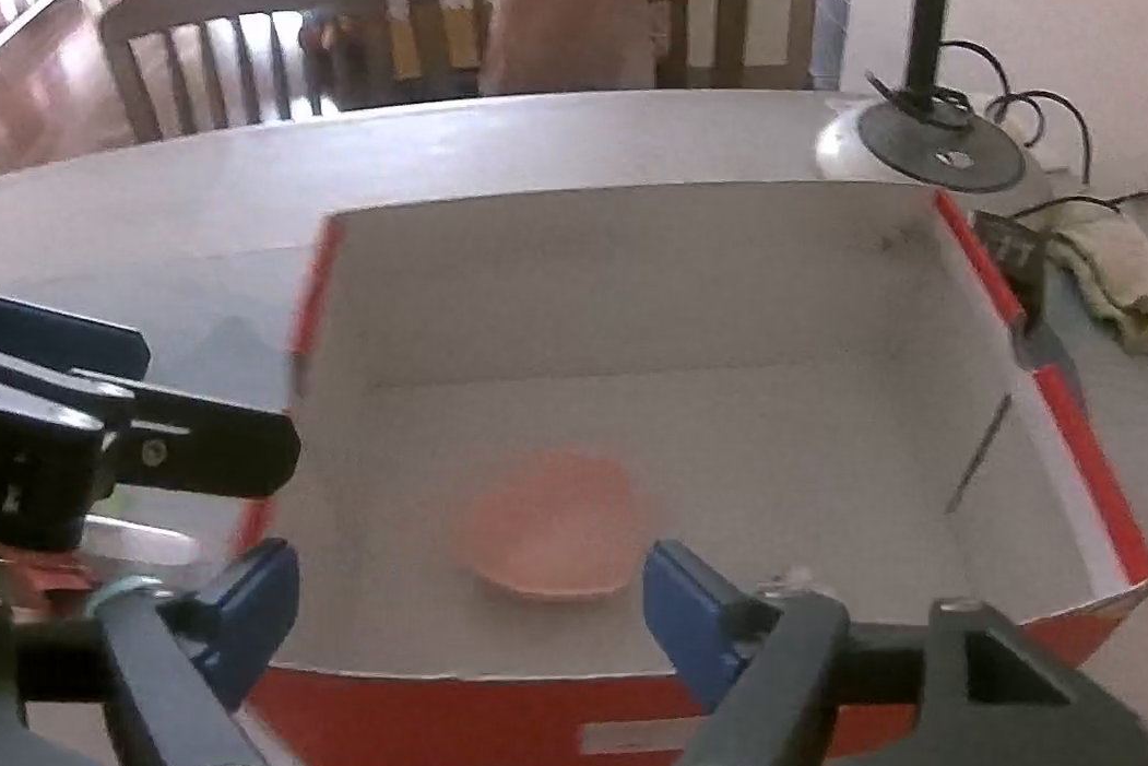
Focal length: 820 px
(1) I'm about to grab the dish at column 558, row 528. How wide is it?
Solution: Approximately 2.9 in.
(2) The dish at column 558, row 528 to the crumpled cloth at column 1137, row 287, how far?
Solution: Around 15.8 in.
